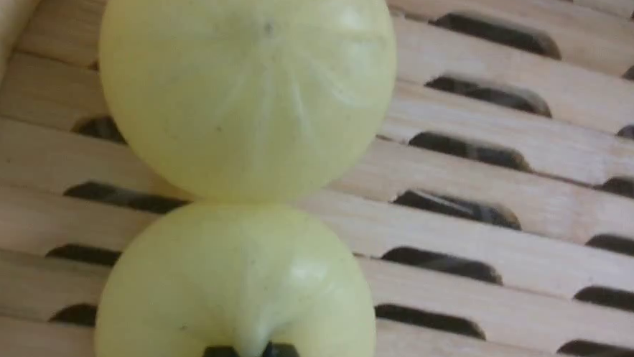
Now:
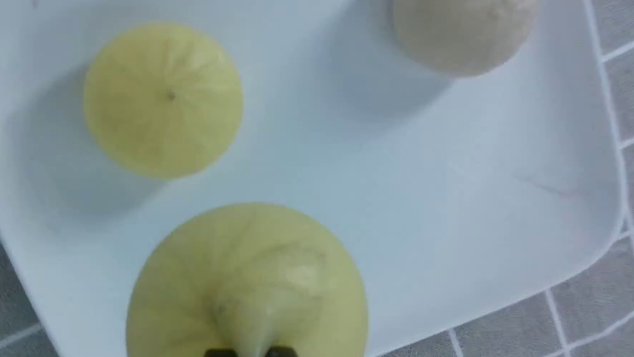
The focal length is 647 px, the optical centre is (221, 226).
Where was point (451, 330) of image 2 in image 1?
out of view
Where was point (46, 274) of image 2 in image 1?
out of view
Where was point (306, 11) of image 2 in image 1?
out of view
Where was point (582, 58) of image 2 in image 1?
out of view
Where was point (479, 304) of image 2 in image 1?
out of view
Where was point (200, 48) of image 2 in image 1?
out of view
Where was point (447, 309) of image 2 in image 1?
out of view
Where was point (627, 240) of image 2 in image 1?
out of view
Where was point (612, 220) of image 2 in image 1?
out of view
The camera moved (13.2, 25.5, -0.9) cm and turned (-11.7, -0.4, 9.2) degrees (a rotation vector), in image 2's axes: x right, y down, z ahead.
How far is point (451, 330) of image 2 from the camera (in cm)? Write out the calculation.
Match in image 1: out of view, so can't triangulate
Depth by eye ≈ 28.4 cm
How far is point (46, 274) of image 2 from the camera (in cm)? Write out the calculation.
Match in image 1: out of view, so can't triangulate
Depth by eye ≈ 24.6 cm
